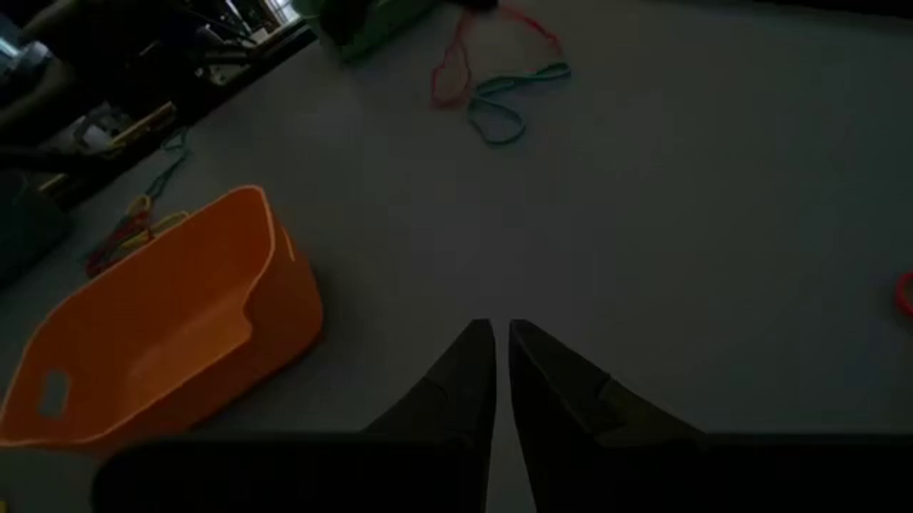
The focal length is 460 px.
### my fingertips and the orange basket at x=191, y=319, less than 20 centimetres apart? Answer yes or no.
no

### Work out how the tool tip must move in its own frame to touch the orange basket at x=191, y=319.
left 18.9 centimetres, down 8.8 centimetres, forward 17.3 centimetres

